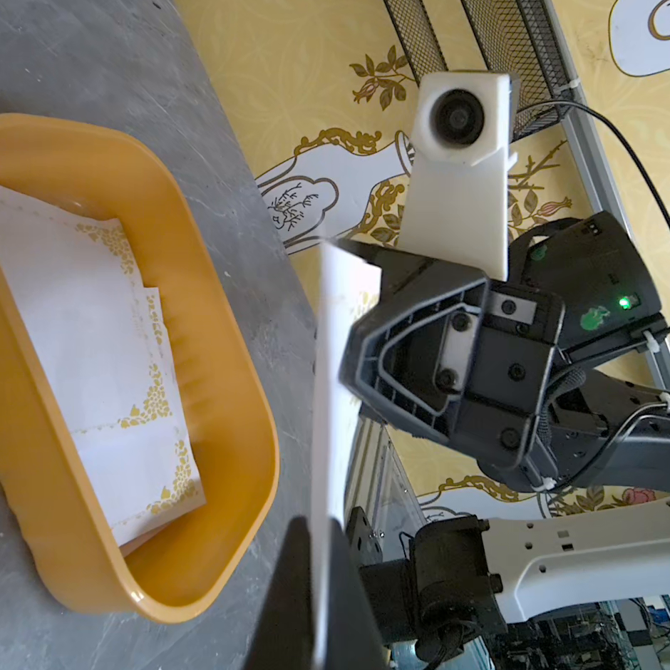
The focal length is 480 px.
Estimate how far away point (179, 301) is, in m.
0.352
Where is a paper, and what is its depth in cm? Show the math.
Location: (85, 306)
Edges: (49, 205), (176, 517)
Size in pixels = √((176 − 49)² + (517 − 205)²) = 337 px
Actual size ≈ 19.7 cm
Distance = focal length × actual size ÷ size in pixels = 480 × 19.7 ÷ 337 = 28.1 cm
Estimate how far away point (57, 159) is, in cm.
28.0
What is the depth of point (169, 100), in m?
0.514
